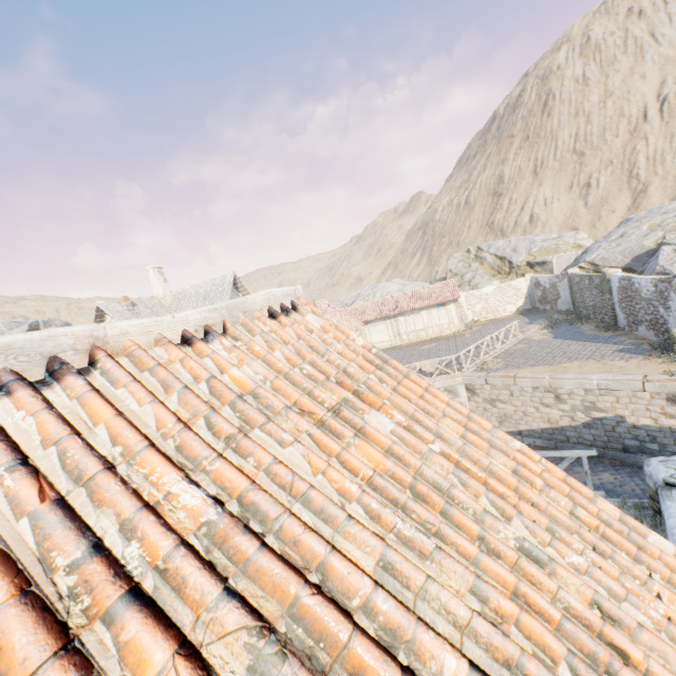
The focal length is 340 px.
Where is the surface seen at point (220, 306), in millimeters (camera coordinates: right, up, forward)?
(-915, 242, 2625)

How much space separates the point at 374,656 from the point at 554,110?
83220 mm

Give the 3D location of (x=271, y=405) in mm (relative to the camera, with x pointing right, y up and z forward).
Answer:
(-399, -405, 2041)

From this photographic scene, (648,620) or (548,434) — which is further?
(548,434)

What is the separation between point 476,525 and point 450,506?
0.17 meters

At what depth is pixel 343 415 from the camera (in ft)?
7.39

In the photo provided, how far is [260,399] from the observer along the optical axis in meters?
2.06

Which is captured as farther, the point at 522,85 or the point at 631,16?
the point at 522,85

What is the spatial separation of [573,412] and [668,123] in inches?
2138

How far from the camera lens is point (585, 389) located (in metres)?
13.6

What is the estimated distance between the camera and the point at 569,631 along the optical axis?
160 cm

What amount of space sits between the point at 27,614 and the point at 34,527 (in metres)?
0.27

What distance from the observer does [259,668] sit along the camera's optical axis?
1043mm

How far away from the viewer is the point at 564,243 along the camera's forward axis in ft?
104

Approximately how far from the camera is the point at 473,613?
1.45 m

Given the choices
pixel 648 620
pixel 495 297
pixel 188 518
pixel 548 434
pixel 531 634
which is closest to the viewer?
pixel 188 518

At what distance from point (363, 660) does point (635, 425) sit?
1609 centimetres

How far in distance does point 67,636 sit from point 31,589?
0.57 feet

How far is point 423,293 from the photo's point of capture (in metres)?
31.8

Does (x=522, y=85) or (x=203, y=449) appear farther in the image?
(x=522, y=85)

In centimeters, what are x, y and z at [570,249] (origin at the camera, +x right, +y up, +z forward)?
(2179, 825, 3162)

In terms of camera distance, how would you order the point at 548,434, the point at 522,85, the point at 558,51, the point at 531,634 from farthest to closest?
1. the point at 522,85
2. the point at 558,51
3. the point at 548,434
4. the point at 531,634

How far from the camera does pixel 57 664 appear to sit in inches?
33.9
